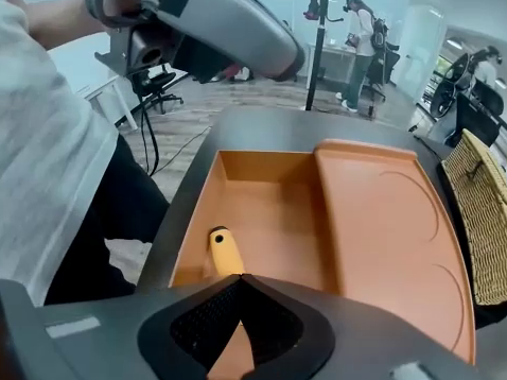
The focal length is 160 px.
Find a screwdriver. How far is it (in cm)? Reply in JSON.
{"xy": [221, 246], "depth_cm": 15.6}
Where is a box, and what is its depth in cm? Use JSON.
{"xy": [268, 201], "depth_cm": 20.7}
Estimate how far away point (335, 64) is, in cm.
212.7
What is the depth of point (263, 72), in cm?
6.9
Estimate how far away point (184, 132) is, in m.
1.647
